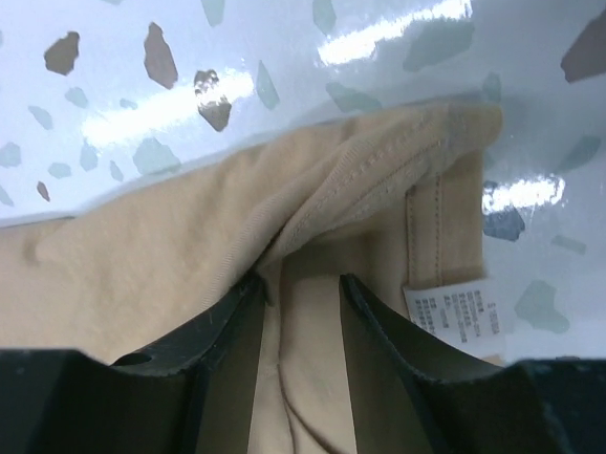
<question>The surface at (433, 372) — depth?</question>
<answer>6.4 cm from the camera.</answer>
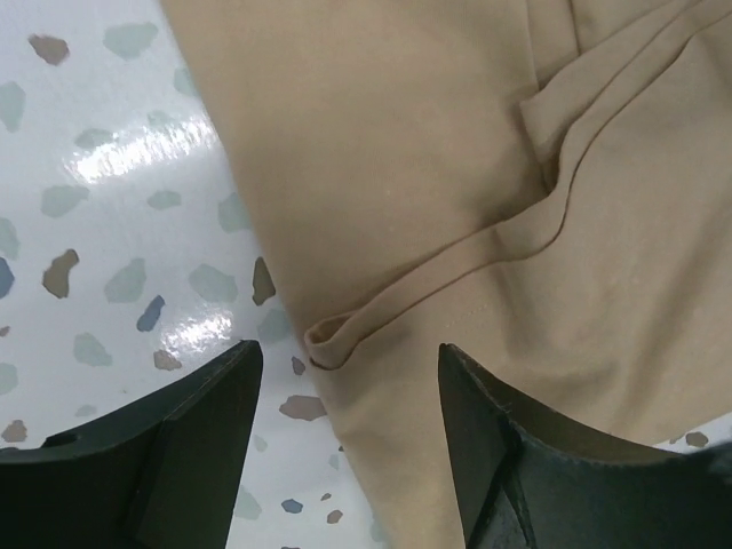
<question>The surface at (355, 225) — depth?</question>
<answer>16.8 cm from the camera.</answer>
